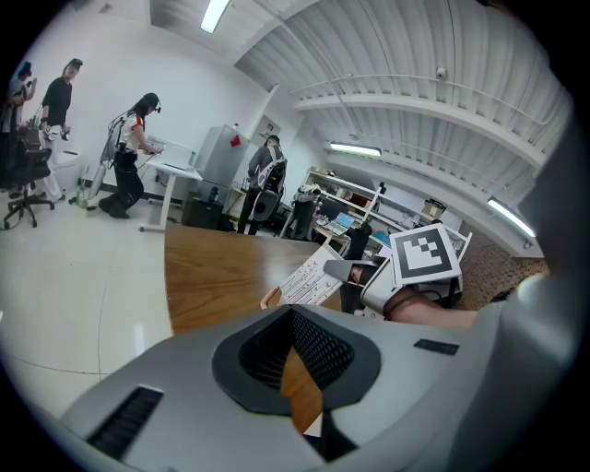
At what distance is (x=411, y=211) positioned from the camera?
84.40 inches

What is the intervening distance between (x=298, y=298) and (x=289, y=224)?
2.13 meters

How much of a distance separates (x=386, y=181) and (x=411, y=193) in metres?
0.72

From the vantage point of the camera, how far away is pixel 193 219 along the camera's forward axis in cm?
150.7

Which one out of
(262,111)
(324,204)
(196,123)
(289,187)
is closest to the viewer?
(196,123)

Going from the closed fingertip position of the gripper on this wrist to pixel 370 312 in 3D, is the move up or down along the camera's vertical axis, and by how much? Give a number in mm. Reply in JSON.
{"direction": "down", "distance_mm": 36}

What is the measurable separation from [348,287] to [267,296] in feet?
0.57

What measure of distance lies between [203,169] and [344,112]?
270.9 cm

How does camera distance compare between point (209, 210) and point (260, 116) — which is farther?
point (260, 116)

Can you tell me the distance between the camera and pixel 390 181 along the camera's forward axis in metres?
3.04

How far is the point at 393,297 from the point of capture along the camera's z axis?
111mm

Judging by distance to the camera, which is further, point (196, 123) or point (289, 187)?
point (289, 187)

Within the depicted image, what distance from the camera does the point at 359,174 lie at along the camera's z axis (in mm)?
3836

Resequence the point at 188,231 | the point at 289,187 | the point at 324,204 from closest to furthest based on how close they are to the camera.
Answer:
the point at 188,231 < the point at 324,204 < the point at 289,187

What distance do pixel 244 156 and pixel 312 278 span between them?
2664mm

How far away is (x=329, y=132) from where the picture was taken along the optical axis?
3118 millimetres

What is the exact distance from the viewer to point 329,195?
3.24 m

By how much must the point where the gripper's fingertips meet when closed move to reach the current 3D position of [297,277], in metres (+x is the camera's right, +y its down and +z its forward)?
(0.001, 0.035, 0.169)

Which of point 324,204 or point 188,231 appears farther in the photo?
point 324,204

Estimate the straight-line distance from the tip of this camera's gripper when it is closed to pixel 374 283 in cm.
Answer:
8.0

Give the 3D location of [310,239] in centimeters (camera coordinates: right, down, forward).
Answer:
(27.5, 7.8, 217.7)

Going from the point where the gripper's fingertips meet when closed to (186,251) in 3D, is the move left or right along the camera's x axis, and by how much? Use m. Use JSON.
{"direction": "left", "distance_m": 0.299}

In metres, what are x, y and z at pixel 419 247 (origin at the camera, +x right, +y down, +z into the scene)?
(0.124, 0.013, 0.108)

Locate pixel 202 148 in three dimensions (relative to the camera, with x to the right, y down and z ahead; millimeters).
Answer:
(-1419, -1344, 1753)

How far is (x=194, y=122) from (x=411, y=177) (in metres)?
4.49

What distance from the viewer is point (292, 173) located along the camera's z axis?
3.44 m

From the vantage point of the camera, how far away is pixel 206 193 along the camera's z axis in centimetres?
179.4
